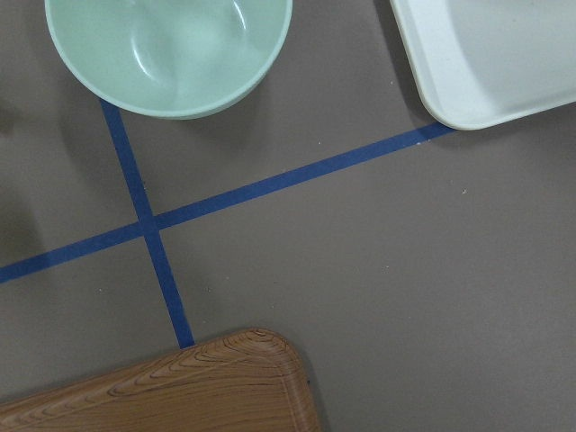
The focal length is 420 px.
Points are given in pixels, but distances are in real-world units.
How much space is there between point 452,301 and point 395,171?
0.096 meters

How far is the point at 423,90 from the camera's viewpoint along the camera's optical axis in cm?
27.6

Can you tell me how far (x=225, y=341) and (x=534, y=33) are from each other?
29.8 centimetres

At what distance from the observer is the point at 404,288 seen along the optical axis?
0.924 ft

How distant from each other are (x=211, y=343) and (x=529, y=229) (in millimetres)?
227

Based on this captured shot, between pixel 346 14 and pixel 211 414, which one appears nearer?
pixel 211 414

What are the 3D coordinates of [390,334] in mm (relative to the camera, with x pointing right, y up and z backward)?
(68, -78, -280)

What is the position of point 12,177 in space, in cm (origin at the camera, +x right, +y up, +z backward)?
(-18.3, 2.7, -27.6)

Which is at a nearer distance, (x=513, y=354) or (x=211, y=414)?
(x=211, y=414)

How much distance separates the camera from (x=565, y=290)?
11.21 inches

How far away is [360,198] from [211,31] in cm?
14.8

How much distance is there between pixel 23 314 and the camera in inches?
10.74

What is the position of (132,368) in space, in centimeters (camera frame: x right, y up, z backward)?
(-9.9, -9.6, -26.6)

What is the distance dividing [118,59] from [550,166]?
0.296 meters

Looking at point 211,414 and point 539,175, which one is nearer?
point 211,414

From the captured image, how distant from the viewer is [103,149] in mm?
279

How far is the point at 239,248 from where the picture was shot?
28.0 cm

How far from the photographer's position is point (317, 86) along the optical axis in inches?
11.23

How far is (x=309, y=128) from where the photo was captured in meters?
0.284

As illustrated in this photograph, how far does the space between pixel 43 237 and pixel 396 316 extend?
240 mm

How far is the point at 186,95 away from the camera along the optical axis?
0.271 m
